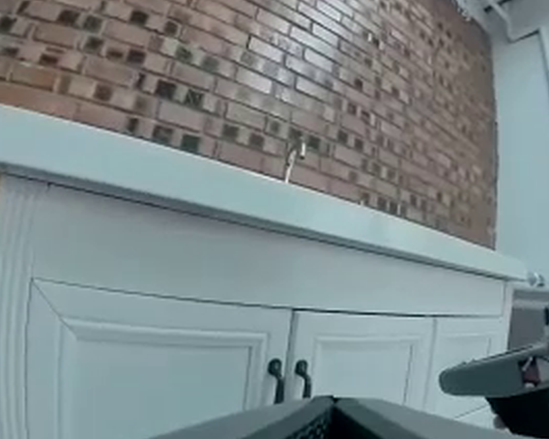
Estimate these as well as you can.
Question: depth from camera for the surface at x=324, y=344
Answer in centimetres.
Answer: Somewhere near 39.8 centimetres.

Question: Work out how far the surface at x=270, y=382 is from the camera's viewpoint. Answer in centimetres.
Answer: About 36.0 centimetres from the camera.

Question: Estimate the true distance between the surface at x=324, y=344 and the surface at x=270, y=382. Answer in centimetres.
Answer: roughly 8.9 centimetres

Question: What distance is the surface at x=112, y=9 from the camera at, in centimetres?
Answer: 74.3 centimetres from the camera.

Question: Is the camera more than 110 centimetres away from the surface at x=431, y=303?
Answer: No

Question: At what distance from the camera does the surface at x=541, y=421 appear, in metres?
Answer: Somewhere near 0.170 metres.

